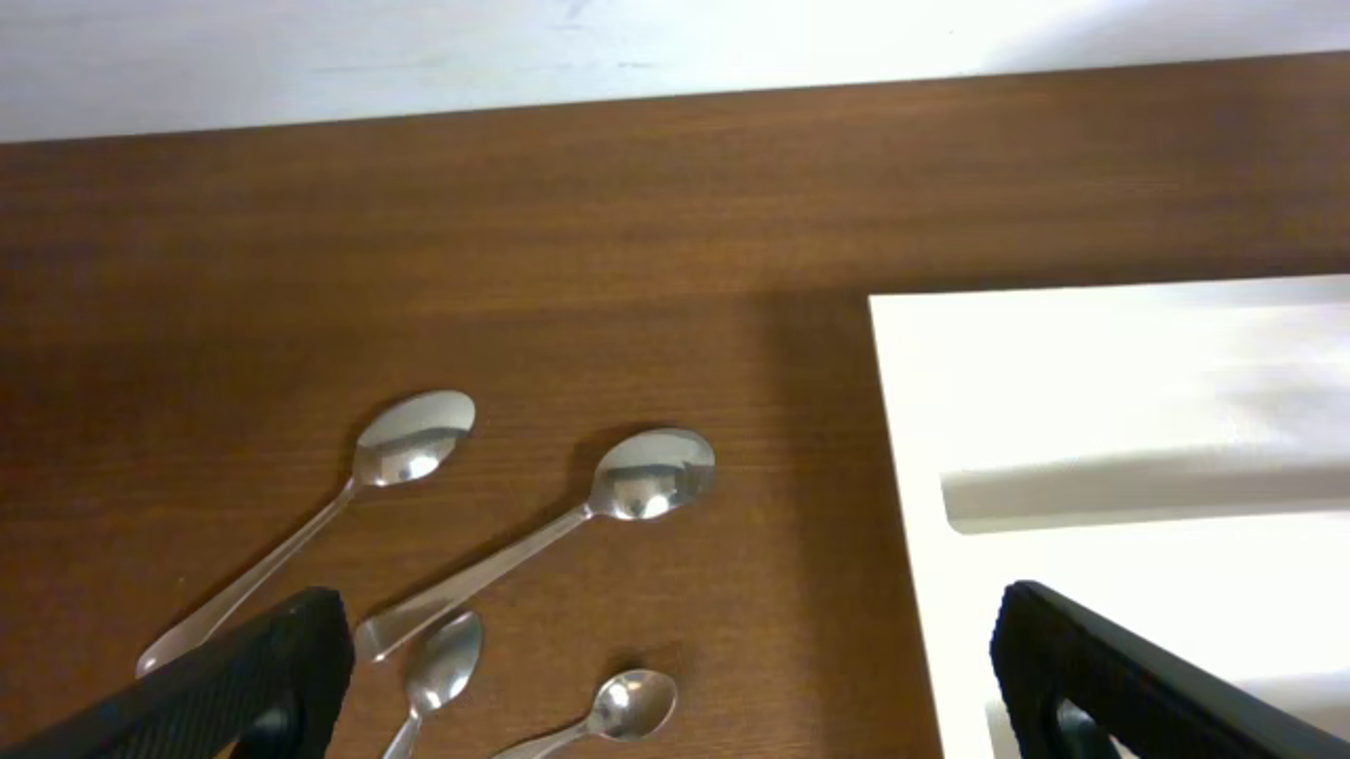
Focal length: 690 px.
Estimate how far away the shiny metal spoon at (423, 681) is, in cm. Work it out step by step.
Real size: about 2.3 cm
Edges: (408, 672), (452, 698)
Apparent size = sqrt((452 - 408)^2 + (698 - 672)^2) = 51 px
Distance from the camera = focal length * real size / apparent size = 690 * 2.3 / 51 = 31.1 cm
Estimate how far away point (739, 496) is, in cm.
33.7
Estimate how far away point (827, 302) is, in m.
0.381
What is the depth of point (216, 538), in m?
0.330
